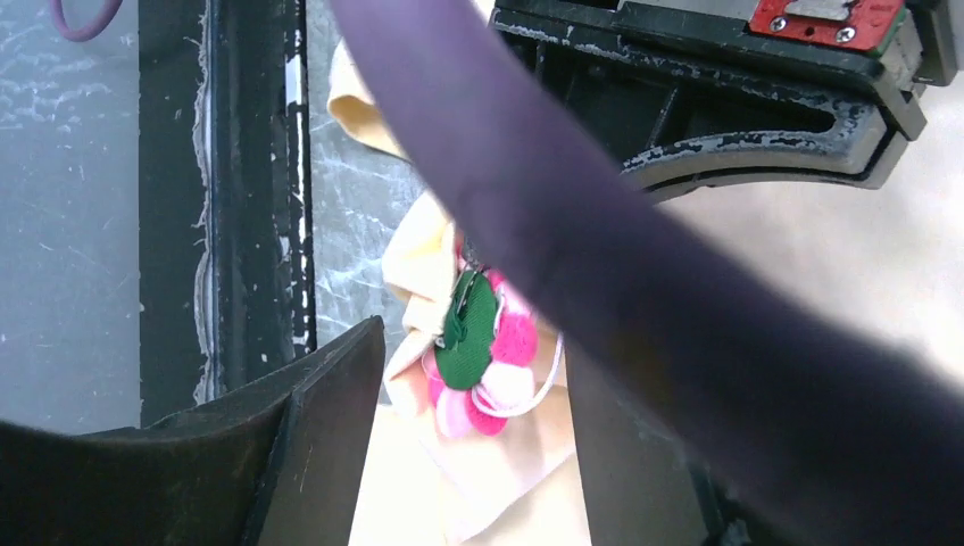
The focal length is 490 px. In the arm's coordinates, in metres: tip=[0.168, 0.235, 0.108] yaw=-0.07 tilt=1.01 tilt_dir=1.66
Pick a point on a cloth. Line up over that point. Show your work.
Cloth: at (493, 466)
Going straight down, the gripper lands at: (487, 332)
Gap right in the picture ≈ -0.010 m
Gap up in the picture ≈ -0.058 m
Picture right, in the arm's axes = (cos(yaw), sin(yaw)) = (cos(-0.07), sin(-0.07)) = (0.998, -0.070)
Picture up, in the arm's axes = (-sin(yaw), cos(yaw)) = (0.070, 0.998)
Move = gap right * picture right + gap up * picture up = -0.010 * (0.998, -0.070) + (-0.058) * (0.070, 0.998) = (-0.014, -0.057) m
Goal = tip + move = (0.168, 0.235) + (-0.014, -0.057) = (0.154, 0.178) m
Distance to move = sqrt((-0.014)^2 + (-0.057)^2) = 0.059 m
Lined up before moving (within 0.02 m)? 0.059 >= 0.02, so no
